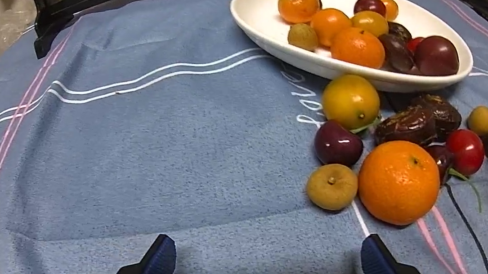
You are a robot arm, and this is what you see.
[request] Of the plum or the red tomato located at (466,150), which one would someone be wrong to call the one on the right in this photo?
[reply] the plum
[request] In a selfie-style mirrored version of this photo, is the tangerine located at (398,176) on the left side?
[reply] yes
[request] Is the brown longan's pixel column index in the image higher than the red tomato located at (466,150)'s?
[reply] no
